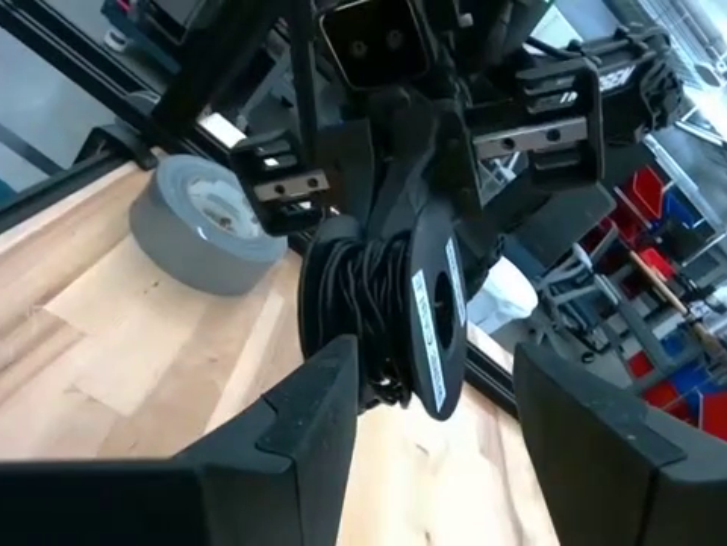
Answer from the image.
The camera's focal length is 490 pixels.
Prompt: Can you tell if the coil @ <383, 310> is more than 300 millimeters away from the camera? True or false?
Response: false

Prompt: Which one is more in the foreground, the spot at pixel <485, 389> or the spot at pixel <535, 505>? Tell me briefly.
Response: Going with the spot at pixel <535, 505>.

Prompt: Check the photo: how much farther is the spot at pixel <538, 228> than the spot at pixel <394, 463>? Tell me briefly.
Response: 2476 millimeters.

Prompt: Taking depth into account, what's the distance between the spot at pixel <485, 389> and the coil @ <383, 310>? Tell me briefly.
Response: approx 588 millimeters

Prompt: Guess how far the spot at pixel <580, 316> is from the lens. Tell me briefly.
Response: About 3581 millimeters.

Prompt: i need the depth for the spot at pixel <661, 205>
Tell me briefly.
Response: 4309 millimeters or so.

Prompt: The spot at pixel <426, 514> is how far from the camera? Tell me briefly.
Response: The depth is 435 millimeters.

